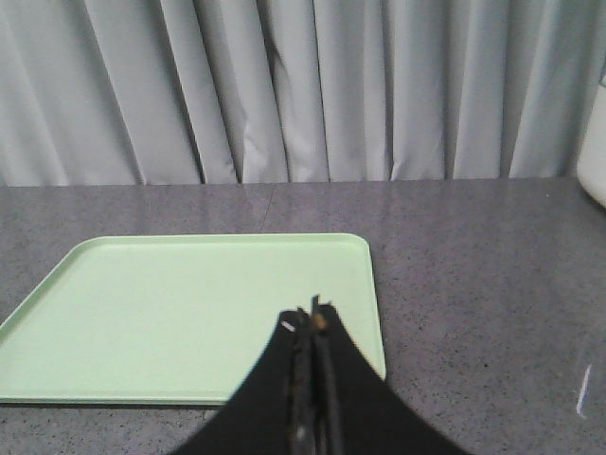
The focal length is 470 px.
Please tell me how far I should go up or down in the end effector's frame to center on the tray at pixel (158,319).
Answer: 7.6 in down
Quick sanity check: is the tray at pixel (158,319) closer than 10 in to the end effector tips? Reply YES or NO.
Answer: NO
